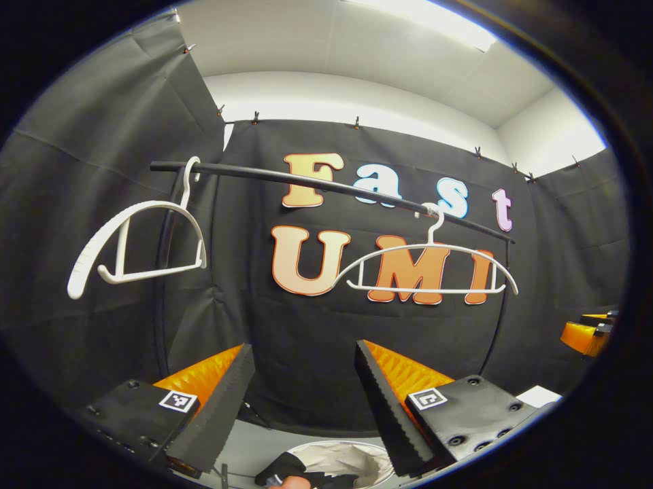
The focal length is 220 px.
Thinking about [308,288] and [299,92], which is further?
[299,92]

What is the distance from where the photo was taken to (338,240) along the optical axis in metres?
0.900

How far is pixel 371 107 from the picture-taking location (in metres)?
1.256

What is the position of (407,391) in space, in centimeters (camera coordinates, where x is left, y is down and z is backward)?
(-4.2, 8.0, -7.7)

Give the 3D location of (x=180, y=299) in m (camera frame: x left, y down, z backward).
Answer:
(0.574, 0.253, -0.698)

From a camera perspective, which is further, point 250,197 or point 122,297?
point 250,197

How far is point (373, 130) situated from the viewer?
3.358 feet

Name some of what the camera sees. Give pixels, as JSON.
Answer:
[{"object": "hamper", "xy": [345, 457]}]

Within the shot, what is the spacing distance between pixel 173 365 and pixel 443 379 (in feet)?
3.181

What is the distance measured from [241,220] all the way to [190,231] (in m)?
0.258

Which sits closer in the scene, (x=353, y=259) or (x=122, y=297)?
(x=122, y=297)

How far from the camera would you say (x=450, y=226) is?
2.863 ft

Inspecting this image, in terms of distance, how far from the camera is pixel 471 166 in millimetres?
905

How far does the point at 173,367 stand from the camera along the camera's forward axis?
22.91 inches

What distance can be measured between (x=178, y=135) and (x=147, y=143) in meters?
0.180

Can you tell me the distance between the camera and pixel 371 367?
0.355 ft

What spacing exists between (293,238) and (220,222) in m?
0.354

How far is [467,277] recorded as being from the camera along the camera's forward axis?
32.91 inches
